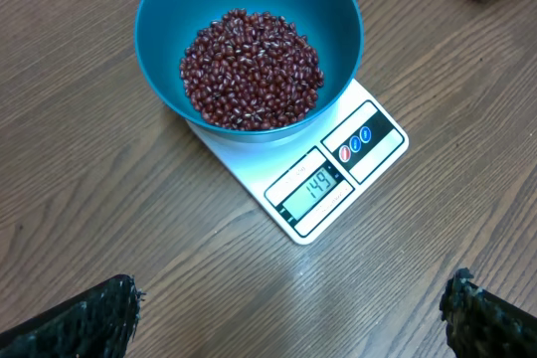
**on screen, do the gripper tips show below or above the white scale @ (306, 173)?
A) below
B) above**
A) below

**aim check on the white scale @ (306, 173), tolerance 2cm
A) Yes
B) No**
B) No

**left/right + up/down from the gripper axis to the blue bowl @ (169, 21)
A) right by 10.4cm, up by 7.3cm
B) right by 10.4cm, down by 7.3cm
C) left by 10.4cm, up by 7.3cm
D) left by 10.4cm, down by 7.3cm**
C) left by 10.4cm, up by 7.3cm

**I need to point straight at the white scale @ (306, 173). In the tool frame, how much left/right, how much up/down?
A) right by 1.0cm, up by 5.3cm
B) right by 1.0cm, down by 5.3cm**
B) right by 1.0cm, down by 5.3cm

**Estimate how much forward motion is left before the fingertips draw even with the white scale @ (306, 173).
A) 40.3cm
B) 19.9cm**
B) 19.9cm

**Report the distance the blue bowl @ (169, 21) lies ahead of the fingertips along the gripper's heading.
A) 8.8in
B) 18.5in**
A) 8.8in

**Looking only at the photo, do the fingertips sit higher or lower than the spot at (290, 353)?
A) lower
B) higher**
B) higher

